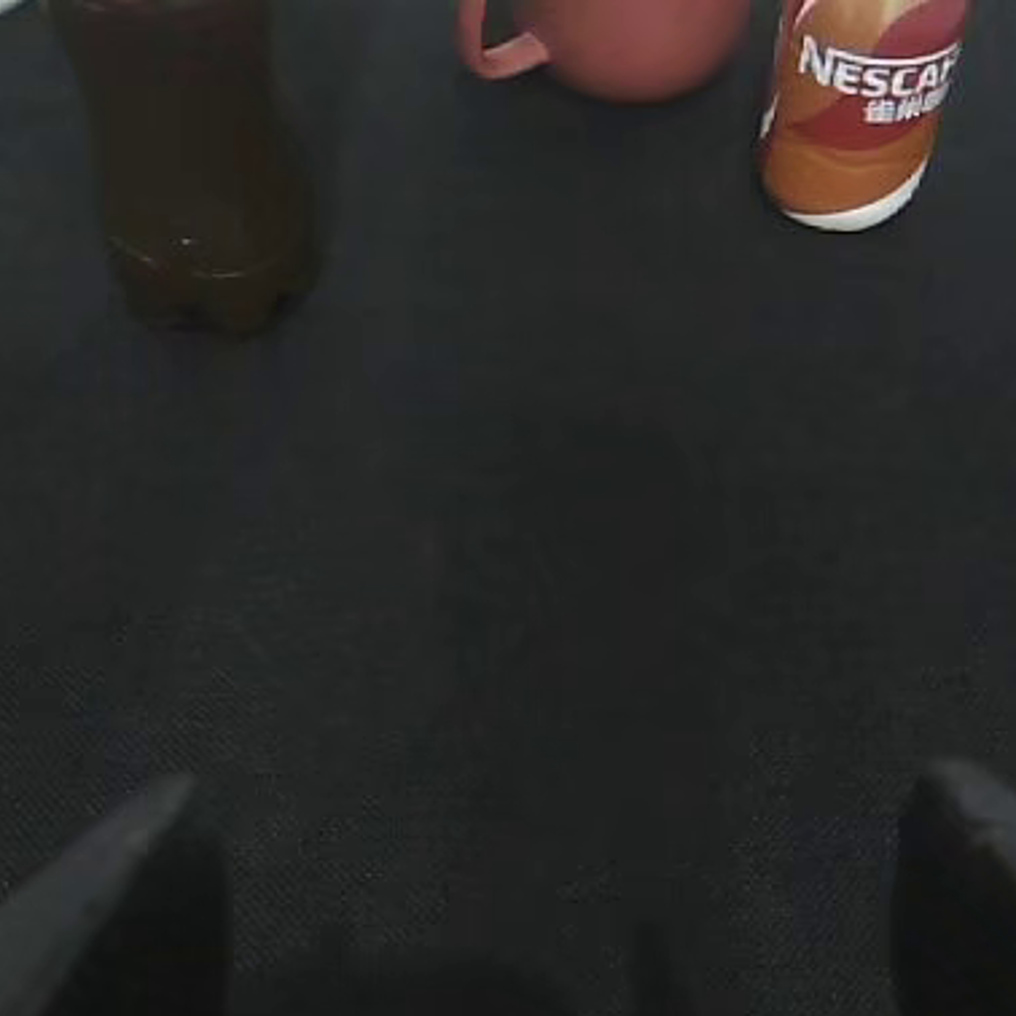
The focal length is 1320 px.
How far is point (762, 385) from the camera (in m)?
0.35
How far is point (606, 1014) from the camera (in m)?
0.25
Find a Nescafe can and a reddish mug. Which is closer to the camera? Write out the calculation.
Nescafe can: pixel (869, 108), depth ≈ 35.1 cm
Reddish mug: pixel (606, 41), depth ≈ 39.6 cm
Depths: 35.1 < 39.6
Answer: Nescafe can
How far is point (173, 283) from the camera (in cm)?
33.7
